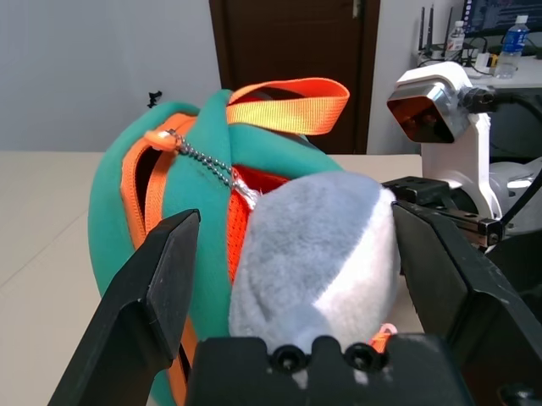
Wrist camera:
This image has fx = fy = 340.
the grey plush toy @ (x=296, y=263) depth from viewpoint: 11cm
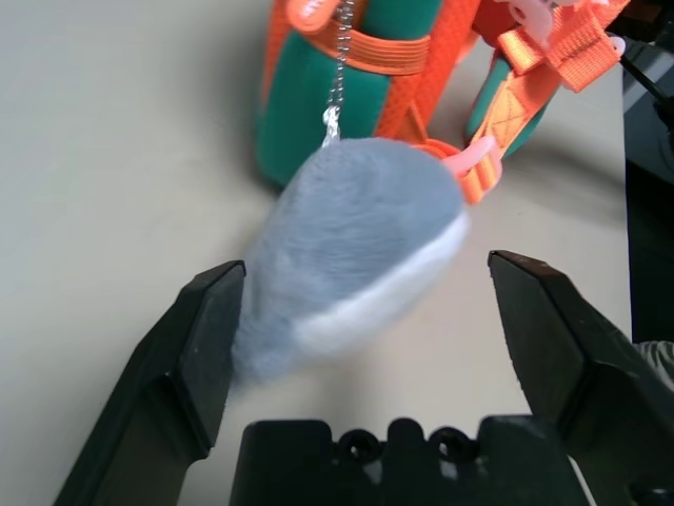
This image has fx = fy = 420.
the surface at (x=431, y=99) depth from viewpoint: 20cm
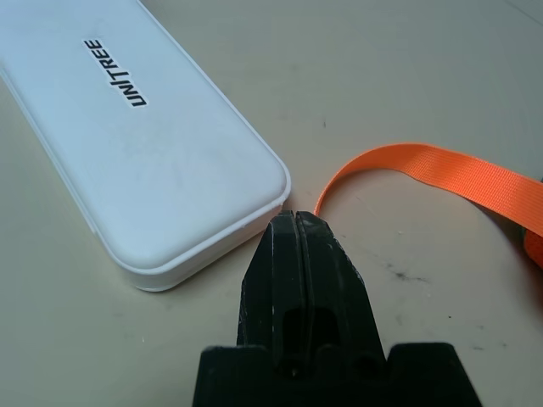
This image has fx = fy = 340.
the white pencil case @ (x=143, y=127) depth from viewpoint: 17cm
